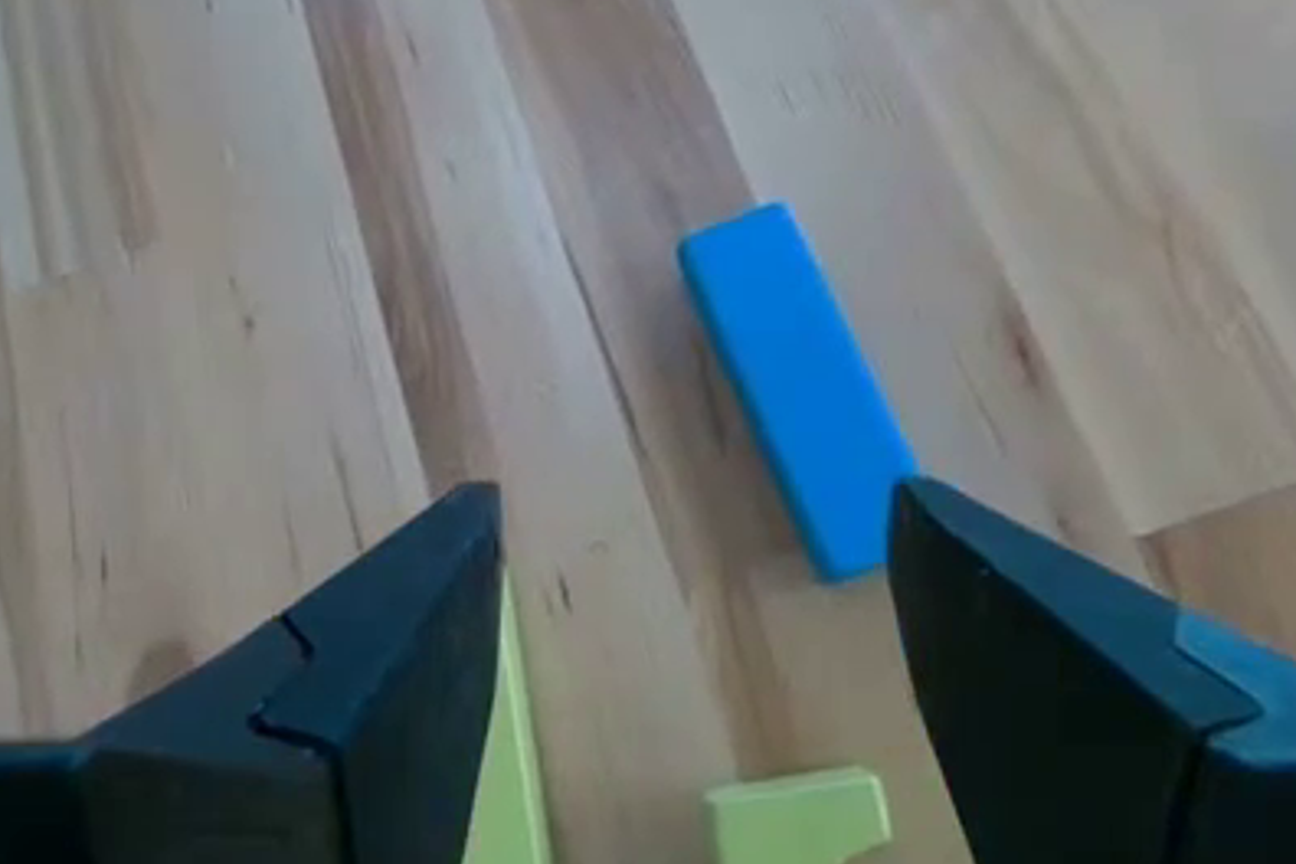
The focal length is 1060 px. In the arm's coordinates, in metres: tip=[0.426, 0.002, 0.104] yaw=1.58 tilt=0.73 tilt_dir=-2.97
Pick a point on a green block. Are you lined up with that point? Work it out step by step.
Green block: pixel (793, 826)
Spot straight below the gripper: (733, 632)
Gap right in the image ≈ 0.010 m
Gap up in the image ≈ -0.035 m
Image right, in the arm's axes = (cos(yaw), sin(yaw)) = (cos(1.58), sin(1.58)) = (-0.009, 1.000)
Image up, in the arm's axes = (-sin(yaw), cos(yaw)) = (-1.000, -0.009)
Move = gap right * image right + gap up * image up = 0.010 * (-0.009, 1.000) + (-0.035) * (-1.000, -0.009) = (0.035, 0.010) m
New position = tip + move = (0.426, 0.002) + (0.035, 0.010) = (0.461, 0.012) m
Length of the move = sqrt(0.035^2 + 0.010^2) = 0.036 m
Lined up (within 0.02 m)? 0.036 >= 0.02, so no
